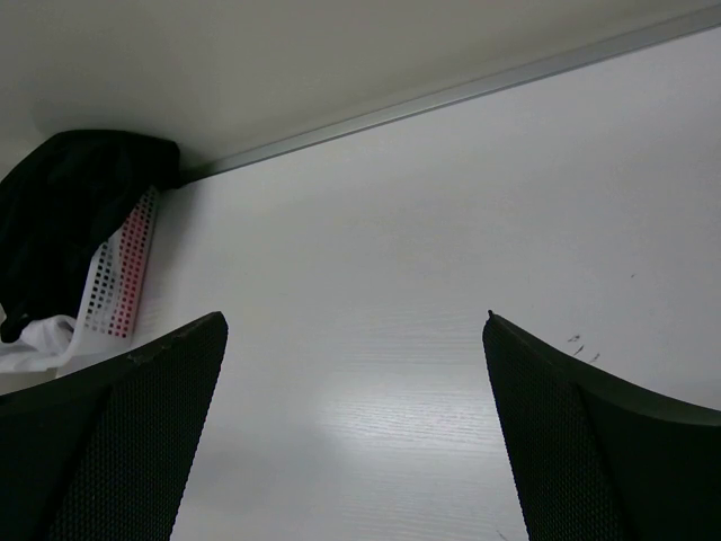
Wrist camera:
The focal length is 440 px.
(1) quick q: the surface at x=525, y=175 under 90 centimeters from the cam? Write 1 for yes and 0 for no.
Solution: 1
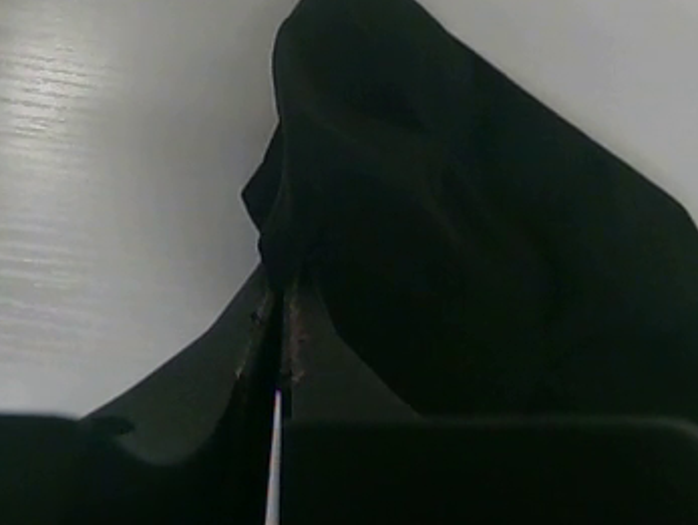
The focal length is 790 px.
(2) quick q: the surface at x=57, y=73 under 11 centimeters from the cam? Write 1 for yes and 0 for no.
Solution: 0
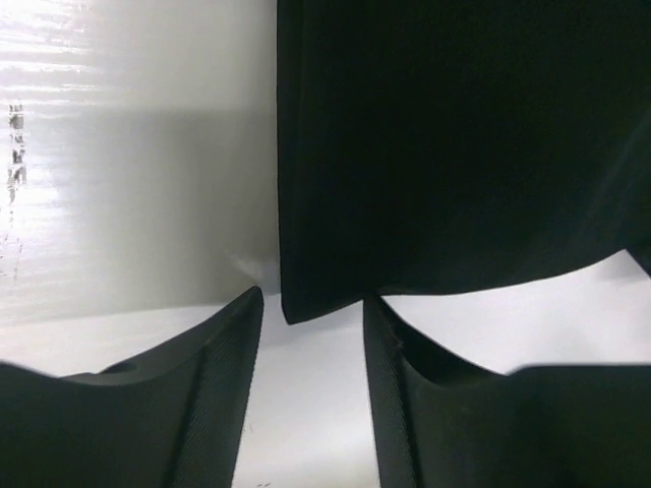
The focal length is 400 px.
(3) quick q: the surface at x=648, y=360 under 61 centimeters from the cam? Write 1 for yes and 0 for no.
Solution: 1
